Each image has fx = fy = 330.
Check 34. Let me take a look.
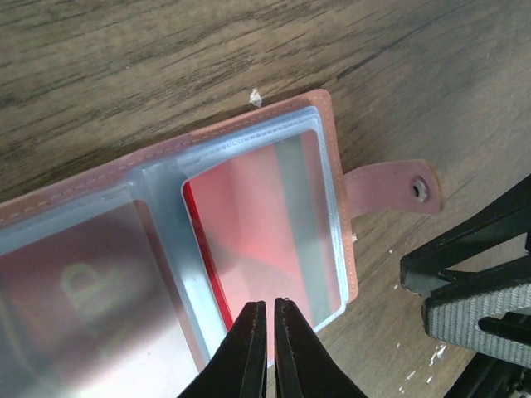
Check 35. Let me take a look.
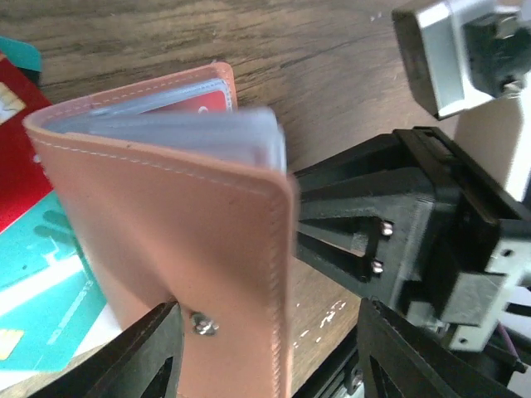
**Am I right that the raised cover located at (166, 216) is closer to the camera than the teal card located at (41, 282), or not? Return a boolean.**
true

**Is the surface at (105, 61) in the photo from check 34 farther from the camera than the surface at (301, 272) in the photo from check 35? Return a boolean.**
false

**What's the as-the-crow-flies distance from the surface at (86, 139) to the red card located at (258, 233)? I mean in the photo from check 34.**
60 millimetres

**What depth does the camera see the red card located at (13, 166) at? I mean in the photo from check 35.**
93 millimetres

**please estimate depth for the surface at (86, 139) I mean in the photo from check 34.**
87 millimetres

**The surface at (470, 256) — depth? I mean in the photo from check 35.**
116 millimetres

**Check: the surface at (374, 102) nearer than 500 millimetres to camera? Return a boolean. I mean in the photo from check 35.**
true

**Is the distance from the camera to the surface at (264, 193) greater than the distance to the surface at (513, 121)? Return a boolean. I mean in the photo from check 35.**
false

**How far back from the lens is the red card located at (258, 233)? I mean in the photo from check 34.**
114 millimetres

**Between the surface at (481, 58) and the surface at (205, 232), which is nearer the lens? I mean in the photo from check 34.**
the surface at (205, 232)

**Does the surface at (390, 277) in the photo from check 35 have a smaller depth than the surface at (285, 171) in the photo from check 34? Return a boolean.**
false

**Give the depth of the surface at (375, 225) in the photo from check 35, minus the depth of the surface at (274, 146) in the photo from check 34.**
30 millimetres

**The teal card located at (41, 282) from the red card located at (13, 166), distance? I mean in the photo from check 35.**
42 millimetres

